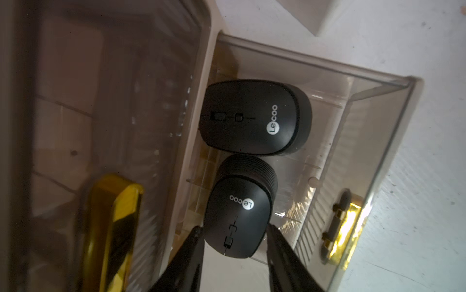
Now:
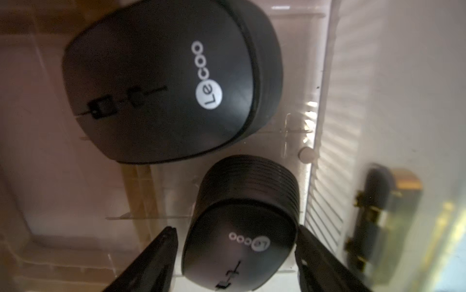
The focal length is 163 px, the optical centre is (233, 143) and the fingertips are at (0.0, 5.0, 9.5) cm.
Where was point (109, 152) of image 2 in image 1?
[205, 138]
